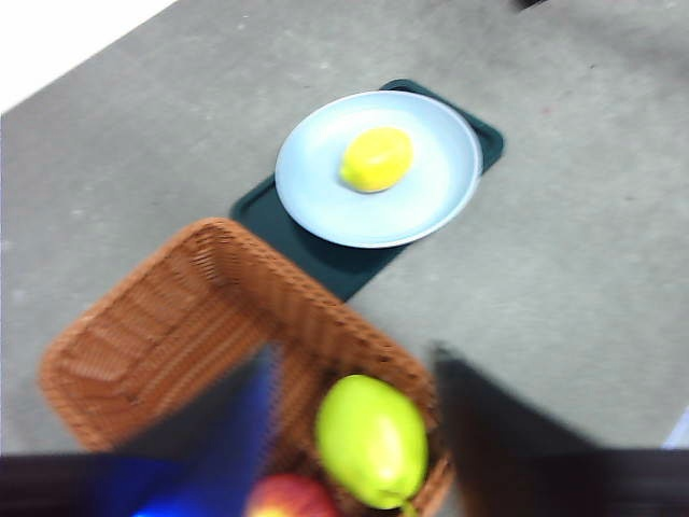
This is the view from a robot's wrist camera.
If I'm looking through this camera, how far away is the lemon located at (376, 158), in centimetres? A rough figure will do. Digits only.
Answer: 46
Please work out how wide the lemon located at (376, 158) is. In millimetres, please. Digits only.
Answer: 58
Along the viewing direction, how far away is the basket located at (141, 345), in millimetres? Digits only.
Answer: 431
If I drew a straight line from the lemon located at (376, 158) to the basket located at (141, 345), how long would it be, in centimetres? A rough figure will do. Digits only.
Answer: 27
